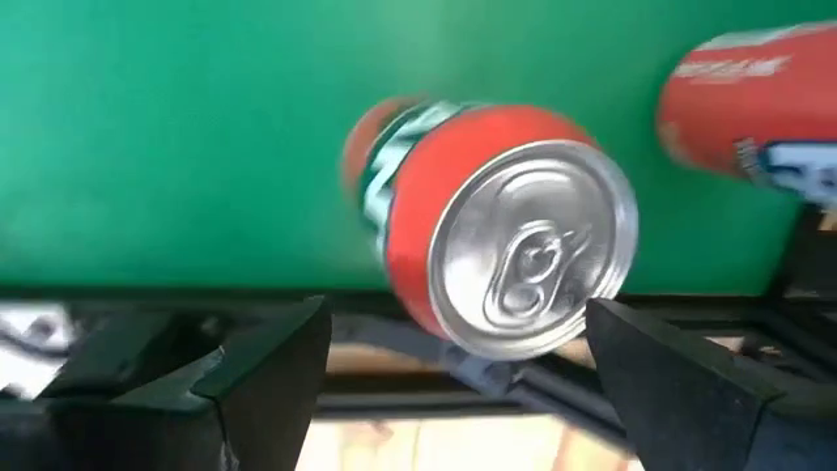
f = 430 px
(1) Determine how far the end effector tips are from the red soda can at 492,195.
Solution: 3.2 cm.
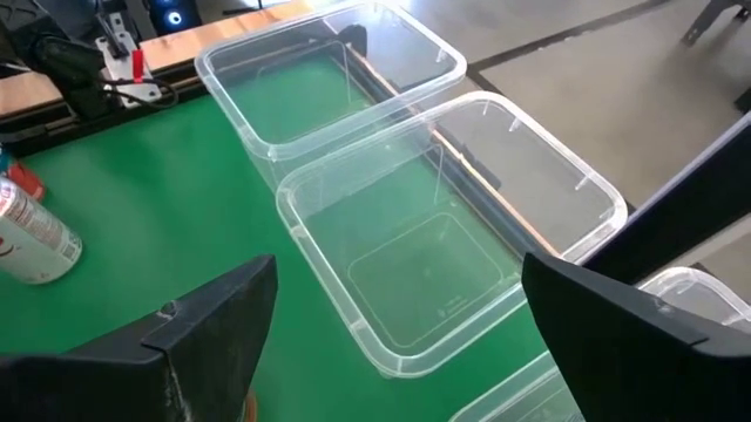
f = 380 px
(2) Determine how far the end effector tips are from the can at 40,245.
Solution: 43.9 cm.
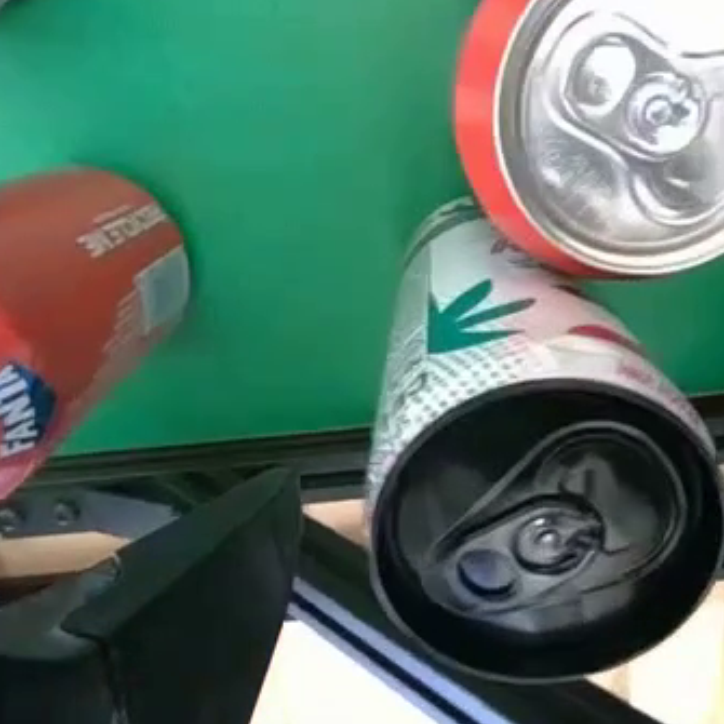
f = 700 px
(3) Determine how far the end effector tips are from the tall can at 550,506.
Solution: 0.8 cm.
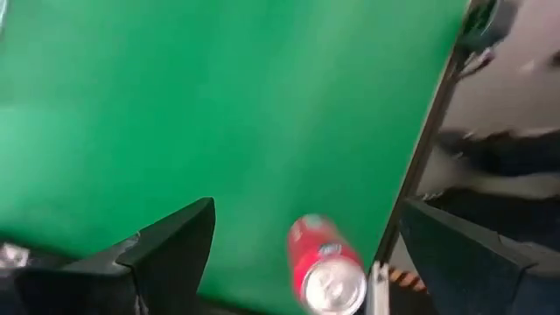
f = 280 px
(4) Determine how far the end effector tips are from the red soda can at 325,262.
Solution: 14.2 cm.
